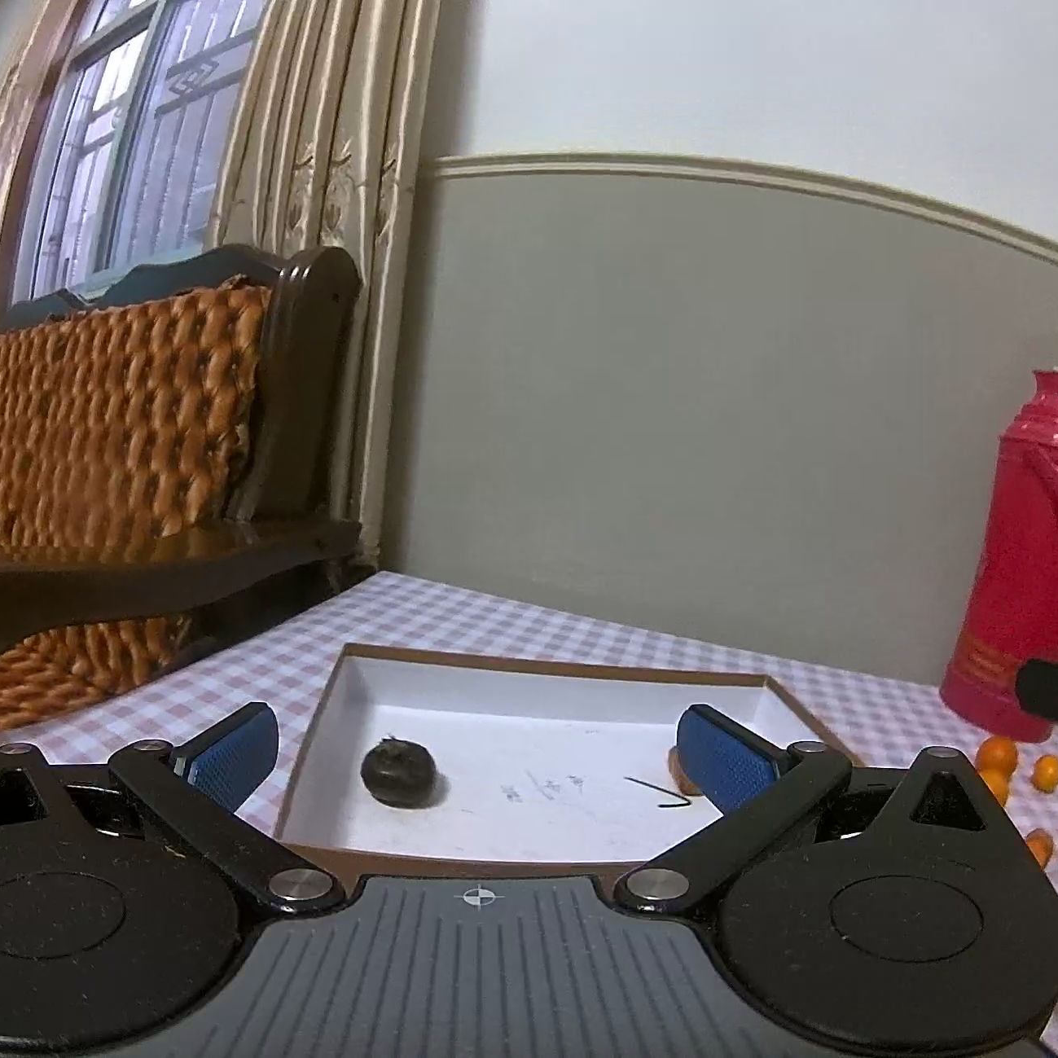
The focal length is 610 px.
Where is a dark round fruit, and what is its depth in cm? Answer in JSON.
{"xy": [399, 774], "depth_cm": 31.3}
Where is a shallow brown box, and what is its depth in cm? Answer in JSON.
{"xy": [546, 672], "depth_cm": 42.9}
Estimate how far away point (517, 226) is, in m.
0.676
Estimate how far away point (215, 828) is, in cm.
7.0
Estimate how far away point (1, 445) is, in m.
0.820
